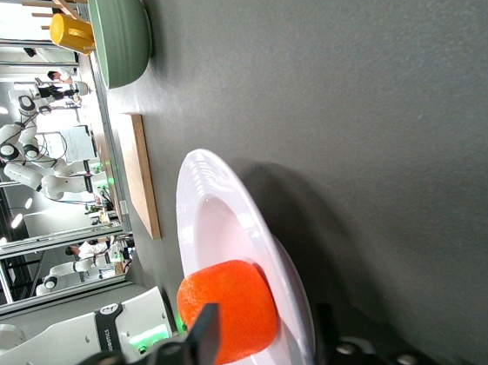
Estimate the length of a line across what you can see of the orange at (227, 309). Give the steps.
Real span ≈ 5.6 cm
Opposite edges: (210, 267), (247, 356)
Span in pixels = √((247 - 210)² + (356 - 267)²) = 96 px
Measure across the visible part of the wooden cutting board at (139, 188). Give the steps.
Real span ≈ 22.6 cm
Opposite edges: (127, 114), (147, 230)
Span in pixels = √((147 - 127)² + (230 - 114)²) = 118 px
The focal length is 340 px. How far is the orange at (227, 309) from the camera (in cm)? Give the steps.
Distance from the camera = focal length · real span / span in pixels = 340 · 5.6 / 96 = 19.8 cm
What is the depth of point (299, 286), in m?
0.18
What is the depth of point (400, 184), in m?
0.12
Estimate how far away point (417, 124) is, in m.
0.11
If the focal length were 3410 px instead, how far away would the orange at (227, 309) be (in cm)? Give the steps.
Distance from the camera = focal length · real span / span in pixels = 3410 · 5.6 / 96 = 198.9 cm
